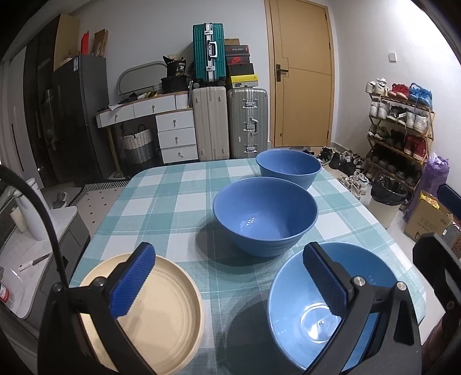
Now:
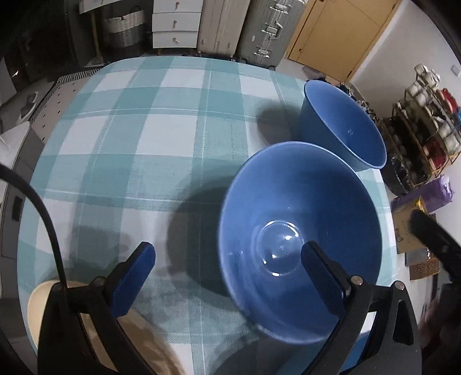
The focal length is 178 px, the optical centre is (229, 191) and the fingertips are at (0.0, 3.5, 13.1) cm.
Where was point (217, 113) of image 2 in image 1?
[216, 189]
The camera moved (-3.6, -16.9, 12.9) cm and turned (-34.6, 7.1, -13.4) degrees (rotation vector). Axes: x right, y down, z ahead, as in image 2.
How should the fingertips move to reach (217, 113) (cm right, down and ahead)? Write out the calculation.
Same point in image 1: (216, 189)
Lens distortion: too large to triangulate
Depth ≈ 25.7 cm
Right of the camera ≈ -1.9 cm
Down from the camera ≈ -12.2 cm
From the fingertips = (right, down, depth) - fingertips = (-1.9, -12.2, 25.7) - (0.0, 3.5, 13.1) = (-1.9, -15.7, 12.6) cm
Is that point where the fingertips would close? no
